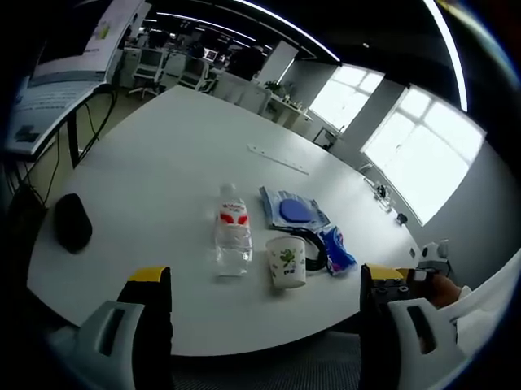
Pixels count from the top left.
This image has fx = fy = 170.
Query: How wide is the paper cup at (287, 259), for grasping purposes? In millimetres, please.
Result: Approximately 63 mm.
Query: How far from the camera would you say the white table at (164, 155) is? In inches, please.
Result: Maybe 14.0 in.
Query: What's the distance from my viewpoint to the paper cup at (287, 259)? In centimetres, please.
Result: Depth: 26.1 cm.
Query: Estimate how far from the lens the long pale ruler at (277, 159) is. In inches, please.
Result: It's 26.4 in away.
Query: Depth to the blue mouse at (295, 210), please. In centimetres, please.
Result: The blue mouse at (295, 210) sits about 45.2 cm away.
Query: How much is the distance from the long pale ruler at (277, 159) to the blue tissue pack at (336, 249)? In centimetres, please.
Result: Somewhere around 41.1 cm.
